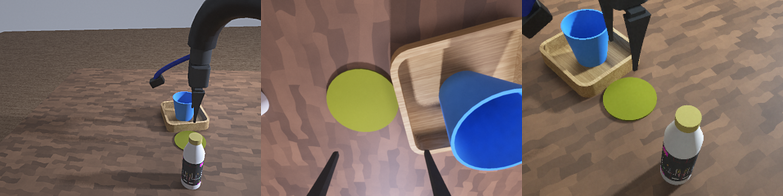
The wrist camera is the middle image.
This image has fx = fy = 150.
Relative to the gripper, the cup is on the right.
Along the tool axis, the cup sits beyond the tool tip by 0.044 m.
